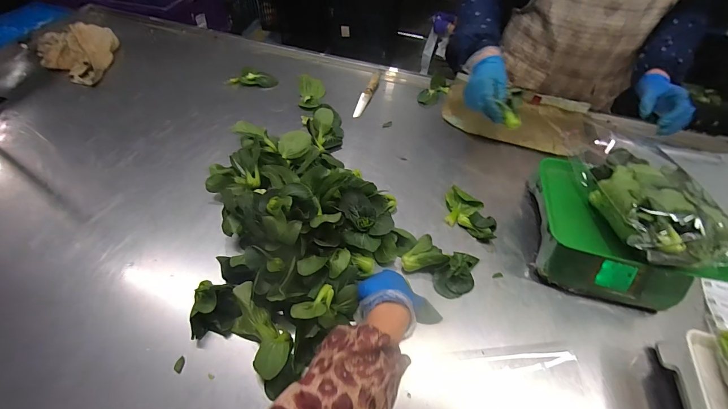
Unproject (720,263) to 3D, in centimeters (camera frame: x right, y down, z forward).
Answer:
(54.8, 9.1, 50.0)

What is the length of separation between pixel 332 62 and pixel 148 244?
738 mm

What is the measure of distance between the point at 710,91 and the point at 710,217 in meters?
1.11

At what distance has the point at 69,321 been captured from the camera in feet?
1.71

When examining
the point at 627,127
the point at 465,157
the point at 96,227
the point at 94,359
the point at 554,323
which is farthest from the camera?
the point at 627,127

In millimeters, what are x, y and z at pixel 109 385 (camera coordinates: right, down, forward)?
(-364, 259, 465)

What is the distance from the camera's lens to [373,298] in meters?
0.45

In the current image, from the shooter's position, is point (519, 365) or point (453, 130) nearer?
point (519, 365)

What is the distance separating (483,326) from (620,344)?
249mm

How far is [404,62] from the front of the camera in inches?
93.76

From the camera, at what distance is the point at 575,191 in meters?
0.61

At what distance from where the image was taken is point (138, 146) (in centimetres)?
75.9

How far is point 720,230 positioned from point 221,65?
3.995ft

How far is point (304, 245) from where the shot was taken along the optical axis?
0.53 m

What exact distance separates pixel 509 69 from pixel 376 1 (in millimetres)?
1628

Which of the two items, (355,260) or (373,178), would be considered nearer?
(355,260)

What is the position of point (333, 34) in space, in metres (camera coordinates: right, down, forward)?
(-0.210, -1.185, 2.258)

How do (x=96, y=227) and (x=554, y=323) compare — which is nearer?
(x=554, y=323)

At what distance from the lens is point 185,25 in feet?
3.44

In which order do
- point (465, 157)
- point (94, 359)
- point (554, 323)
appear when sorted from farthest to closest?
point (465, 157), point (554, 323), point (94, 359)

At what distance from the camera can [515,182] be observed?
2.519ft

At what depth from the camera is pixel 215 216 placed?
2.131 ft

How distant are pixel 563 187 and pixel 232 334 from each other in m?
0.64
